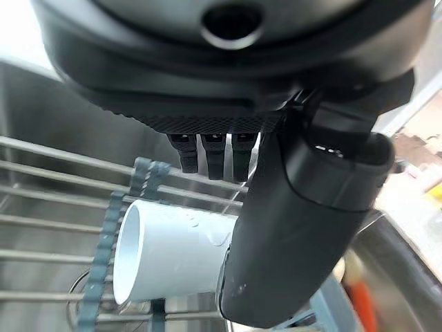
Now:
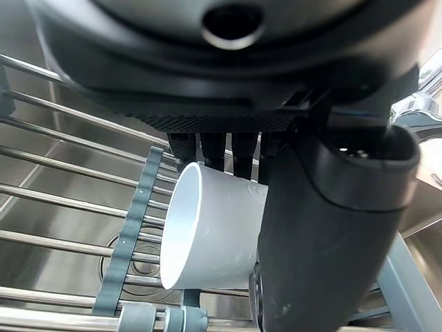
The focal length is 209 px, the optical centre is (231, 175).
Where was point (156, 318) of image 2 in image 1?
out of view
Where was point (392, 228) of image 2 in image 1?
on the gripper
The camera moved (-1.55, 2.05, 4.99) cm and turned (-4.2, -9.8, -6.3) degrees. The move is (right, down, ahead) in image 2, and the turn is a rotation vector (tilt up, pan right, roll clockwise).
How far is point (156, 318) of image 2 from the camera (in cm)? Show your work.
Same point in image 1: out of view, so can't triangulate
Depth ≈ 10.8 cm
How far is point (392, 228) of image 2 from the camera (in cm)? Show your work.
Same point in image 1: it moves with the camera, so can't triangulate
Depth ≈ 5.4 cm
